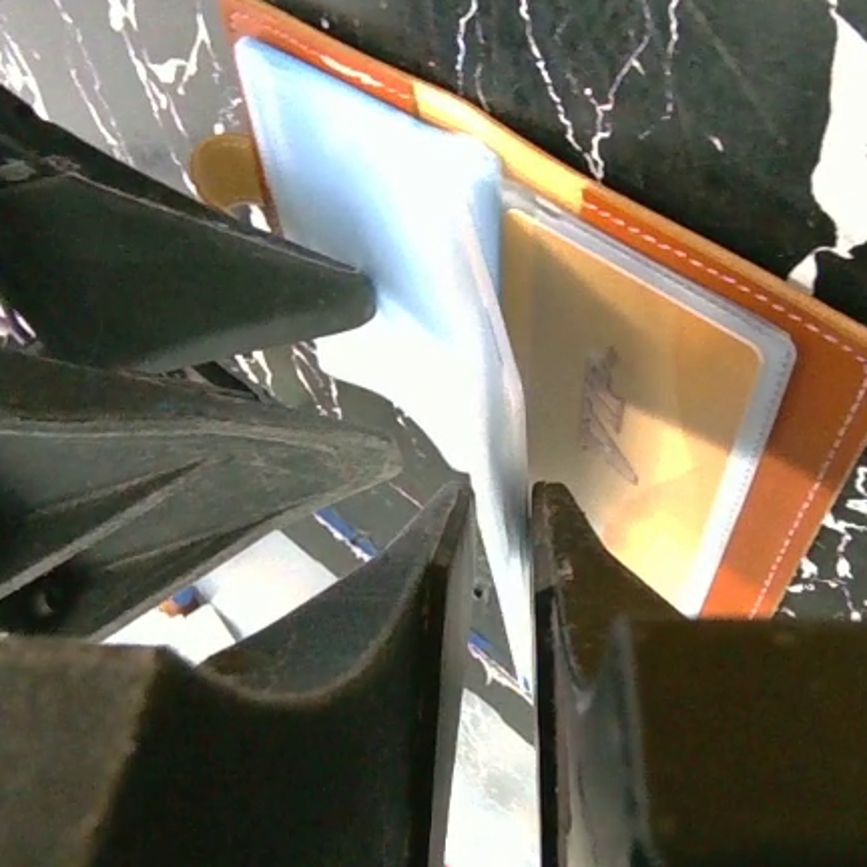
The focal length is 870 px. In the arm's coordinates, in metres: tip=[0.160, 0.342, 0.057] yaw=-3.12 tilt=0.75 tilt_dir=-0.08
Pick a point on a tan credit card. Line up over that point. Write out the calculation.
Tan credit card: at (651, 368)
Where the gripper would land: (623, 393)
Gap right in the image: about 0.005 m
Gap up in the image: about 0.010 m
Image right, in the arm's axes = (cos(yaw), sin(yaw)) = (cos(-3.12), sin(-3.12)) = (-1.000, -0.022)
Image up, in the arm's axes = (-sin(yaw), cos(yaw)) = (0.022, -1.000)
Move = gap right * image right + gap up * image up = 0.005 * (-1.000, -0.022) + 0.010 * (0.022, -1.000) = (-0.005, -0.010) m
Target = tip + move = (0.160, 0.342) + (-0.005, -0.010) = (0.155, 0.332) m
Length of the move = sqrt((-0.005)^2 + (-0.010)^2) = 0.011 m
Lined up before the move (within 0.02 m)? 0.011 < 0.02, so yes
